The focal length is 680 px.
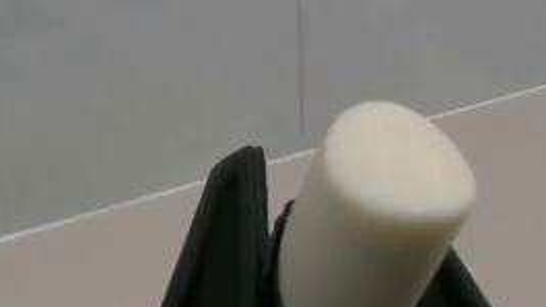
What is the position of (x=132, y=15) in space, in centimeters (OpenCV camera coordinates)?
(-11.6, -11.1, 55.8)

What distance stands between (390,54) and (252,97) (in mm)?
148

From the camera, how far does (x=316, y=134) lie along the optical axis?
70.8 centimetres

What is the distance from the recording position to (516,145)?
2.259ft

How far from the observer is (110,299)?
54.8 centimetres

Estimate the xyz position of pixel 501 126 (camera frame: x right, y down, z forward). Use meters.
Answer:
(0.238, -0.026, 0.717)

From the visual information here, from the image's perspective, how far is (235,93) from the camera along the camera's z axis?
25.12 inches

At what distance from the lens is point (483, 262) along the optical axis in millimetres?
551

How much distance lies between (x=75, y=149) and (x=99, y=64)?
85 mm

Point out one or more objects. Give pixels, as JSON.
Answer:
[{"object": "white utensil", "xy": [369, 237]}]

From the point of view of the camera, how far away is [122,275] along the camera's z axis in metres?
0.575

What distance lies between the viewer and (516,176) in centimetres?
64.8

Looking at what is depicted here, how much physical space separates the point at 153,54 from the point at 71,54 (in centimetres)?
6.9

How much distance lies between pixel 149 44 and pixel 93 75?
0.054 meters

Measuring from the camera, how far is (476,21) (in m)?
0.702
